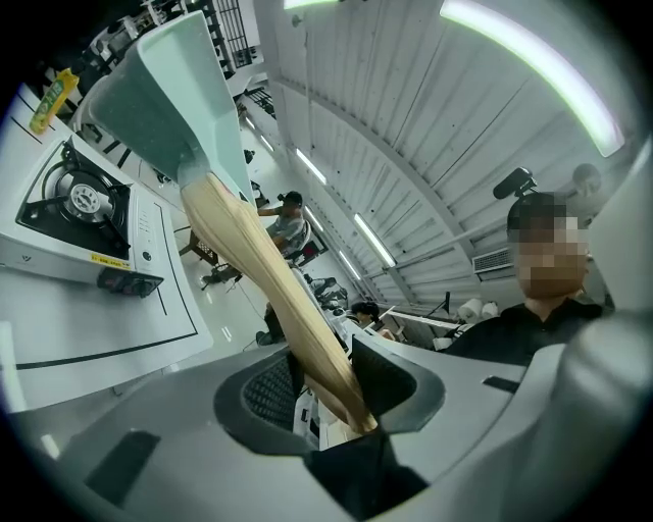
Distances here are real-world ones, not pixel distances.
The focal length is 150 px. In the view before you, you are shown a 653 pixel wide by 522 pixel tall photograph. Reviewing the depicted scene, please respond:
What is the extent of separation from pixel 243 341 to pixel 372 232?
8.569 ft

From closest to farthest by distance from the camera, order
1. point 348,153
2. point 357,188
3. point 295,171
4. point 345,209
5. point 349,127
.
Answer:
point 349,127
point 348,153
point 357,188
point 345,209
point 295,171

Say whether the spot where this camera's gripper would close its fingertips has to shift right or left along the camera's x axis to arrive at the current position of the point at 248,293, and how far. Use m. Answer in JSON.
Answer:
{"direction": "left", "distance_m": 1.412}

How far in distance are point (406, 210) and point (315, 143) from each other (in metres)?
2.510

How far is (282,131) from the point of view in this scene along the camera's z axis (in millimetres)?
3206

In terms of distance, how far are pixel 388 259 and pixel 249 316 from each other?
8.240 feet

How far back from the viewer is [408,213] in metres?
2.115

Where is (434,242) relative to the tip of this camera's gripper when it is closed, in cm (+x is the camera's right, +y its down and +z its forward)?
(156.0, -34.4, 185.9)

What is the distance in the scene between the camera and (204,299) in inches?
57.52

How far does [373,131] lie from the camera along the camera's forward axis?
1.639 meters

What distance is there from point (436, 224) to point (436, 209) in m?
0.398

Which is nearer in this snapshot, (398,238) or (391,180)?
(391,180)

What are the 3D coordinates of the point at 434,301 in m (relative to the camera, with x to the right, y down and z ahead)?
(2.167, 0.795, 2.685)

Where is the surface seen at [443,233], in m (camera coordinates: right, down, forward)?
(1.550, -0.374, 1.742)

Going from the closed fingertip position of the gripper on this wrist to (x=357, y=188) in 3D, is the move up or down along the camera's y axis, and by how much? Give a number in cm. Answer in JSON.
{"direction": "up", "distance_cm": 153.5}

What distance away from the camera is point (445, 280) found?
2.140 m

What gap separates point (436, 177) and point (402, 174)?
1.276ft

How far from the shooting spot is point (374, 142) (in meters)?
1.603

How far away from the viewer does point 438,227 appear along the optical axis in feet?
5.799

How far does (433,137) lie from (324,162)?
2.600 metres

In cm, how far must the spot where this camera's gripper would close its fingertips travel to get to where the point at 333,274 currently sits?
456.8

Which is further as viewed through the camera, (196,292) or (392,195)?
(392,195)

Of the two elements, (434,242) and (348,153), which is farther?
(348,153)

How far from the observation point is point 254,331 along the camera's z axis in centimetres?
200.0

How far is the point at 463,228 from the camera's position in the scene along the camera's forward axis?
1.427 m

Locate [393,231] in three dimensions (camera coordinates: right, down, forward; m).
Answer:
(1.260, -0.570, 2.743)

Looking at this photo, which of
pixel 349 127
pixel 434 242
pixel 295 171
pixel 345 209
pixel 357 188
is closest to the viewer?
pixel 349 127
